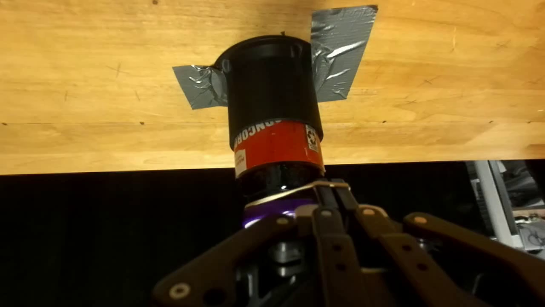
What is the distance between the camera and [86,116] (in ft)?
1.078

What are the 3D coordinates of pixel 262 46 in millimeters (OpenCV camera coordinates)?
(-9, -86, 247)

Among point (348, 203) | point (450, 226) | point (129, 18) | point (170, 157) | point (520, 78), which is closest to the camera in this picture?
point (450, 226)

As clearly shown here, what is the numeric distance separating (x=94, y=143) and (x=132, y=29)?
0.704 ft

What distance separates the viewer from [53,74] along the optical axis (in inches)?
10.37

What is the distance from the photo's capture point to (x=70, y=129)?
1.146 feet

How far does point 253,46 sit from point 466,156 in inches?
20.20

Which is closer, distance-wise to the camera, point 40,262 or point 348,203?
point 348,203

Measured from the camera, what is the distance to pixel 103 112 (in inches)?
12.80

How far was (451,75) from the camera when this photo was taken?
1.070ft

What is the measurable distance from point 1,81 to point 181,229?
421mm

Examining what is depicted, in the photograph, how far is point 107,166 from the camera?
457mm

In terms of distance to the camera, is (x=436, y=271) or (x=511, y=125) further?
(x=511, y=125)

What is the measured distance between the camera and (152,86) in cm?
29.2

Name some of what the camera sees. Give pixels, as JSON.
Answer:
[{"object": "pale rubber band", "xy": [278, 196]}]

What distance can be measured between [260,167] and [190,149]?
9.23 inches

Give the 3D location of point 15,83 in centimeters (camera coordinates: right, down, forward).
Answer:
(-22.3, -6.2, 27.0)

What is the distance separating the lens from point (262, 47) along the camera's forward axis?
0.247 m
